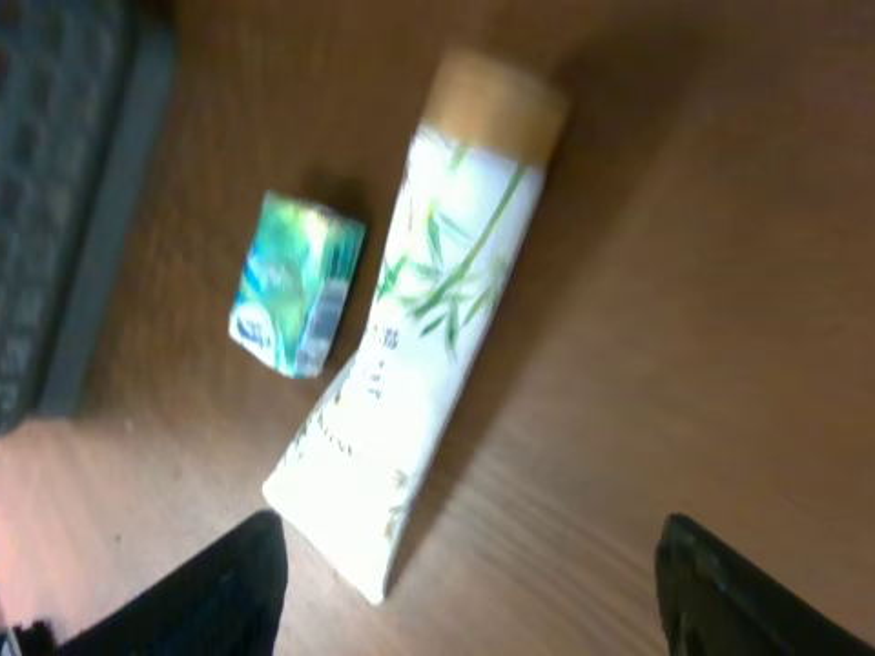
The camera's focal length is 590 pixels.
1. Which way, right or left, is the wrong direction to pan the camera to centre the green-and-yellow foil green tea packet at pixel <305, 246>?
right
2. Which side border of the image, right or left, has less space between it and the grey perforated basket at pixel <30, 79>?
left
3. Pulling the grey perforated basket at pixel <30, 79> toward the side edge of the photo it's closest to: left or right?
left
